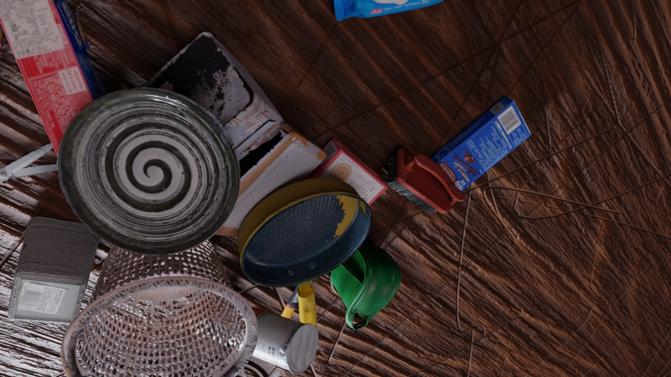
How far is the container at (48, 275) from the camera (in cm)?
63.2
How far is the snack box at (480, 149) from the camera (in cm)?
79.6
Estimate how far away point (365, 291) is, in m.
0.767
